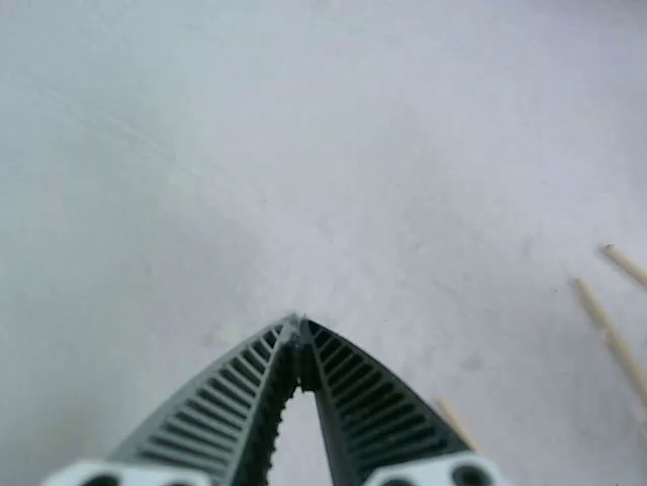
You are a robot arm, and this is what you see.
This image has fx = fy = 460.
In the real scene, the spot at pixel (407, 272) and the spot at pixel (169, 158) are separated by 4.9 inches, point to point.
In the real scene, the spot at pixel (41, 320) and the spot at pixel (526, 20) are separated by 11.2 inches, point to point.
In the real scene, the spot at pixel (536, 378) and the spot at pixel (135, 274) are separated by 7.0 inches, point to point.
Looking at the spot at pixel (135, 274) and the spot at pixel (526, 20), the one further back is the spot at pixel (526, 20).
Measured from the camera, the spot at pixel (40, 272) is 7.9 inches away.
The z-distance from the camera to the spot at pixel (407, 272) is 8.2 inches.
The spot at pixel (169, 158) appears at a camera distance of 8.6 inches.
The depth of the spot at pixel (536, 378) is 7.7 inches.
